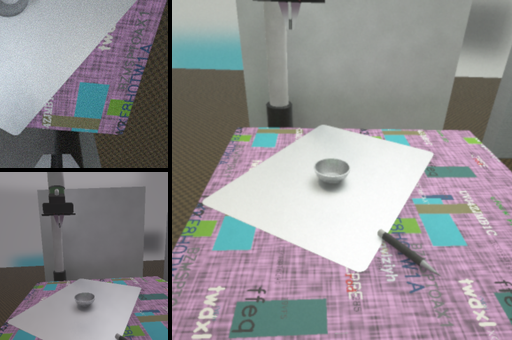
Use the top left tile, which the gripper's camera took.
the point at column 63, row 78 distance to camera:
0.423 m
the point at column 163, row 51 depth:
1.377 m
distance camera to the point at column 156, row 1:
0.380 m
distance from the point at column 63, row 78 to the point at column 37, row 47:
0.082 m
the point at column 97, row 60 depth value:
0.416 m
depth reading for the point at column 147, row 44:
0.414 m
